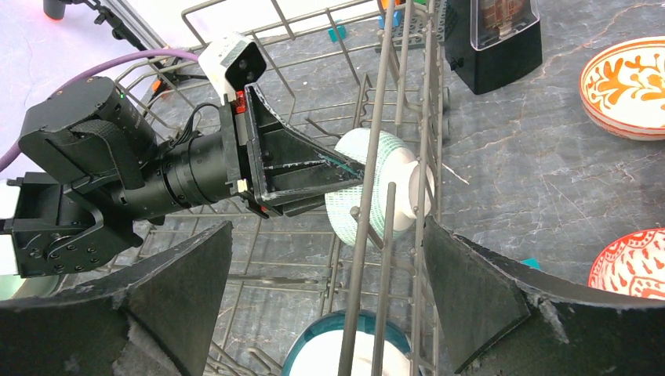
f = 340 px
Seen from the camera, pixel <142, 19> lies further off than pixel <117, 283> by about 76 cm.
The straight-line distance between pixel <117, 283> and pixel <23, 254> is 25 cm.
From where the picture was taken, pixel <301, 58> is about 64 cm away.
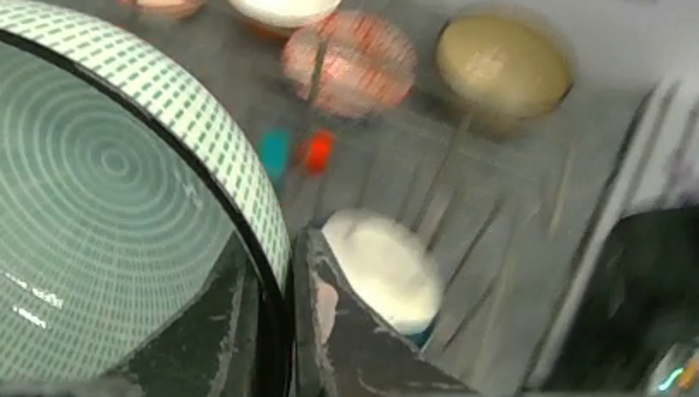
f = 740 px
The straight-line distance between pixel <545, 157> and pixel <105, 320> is 61 cm.
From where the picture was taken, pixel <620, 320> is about 54 cm away.
